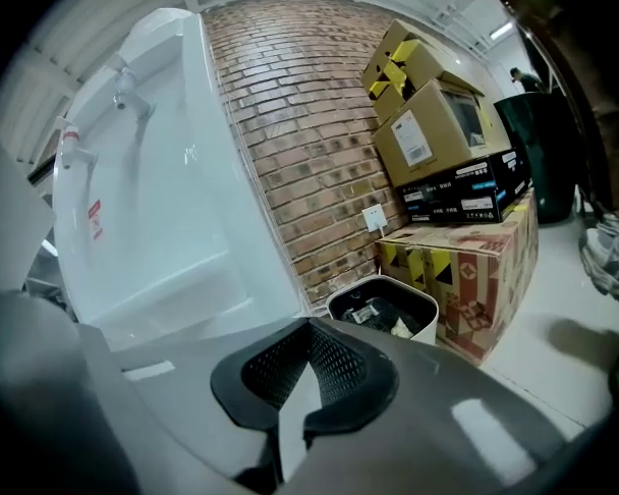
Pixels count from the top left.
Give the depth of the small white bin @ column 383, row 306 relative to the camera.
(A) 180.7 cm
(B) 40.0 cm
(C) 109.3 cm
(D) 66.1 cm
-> (B) 40.0 cm
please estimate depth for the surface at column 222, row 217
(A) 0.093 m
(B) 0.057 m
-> (A) 0.093 m
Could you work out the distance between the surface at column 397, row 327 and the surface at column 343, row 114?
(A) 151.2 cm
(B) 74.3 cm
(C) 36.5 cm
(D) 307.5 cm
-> (B) 74.3 cm
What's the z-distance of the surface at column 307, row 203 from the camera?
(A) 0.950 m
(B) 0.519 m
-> (B) 0.519 m
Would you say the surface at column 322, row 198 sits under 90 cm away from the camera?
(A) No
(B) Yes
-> (B) Yes
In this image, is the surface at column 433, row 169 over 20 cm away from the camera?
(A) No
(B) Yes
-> (B) Yes
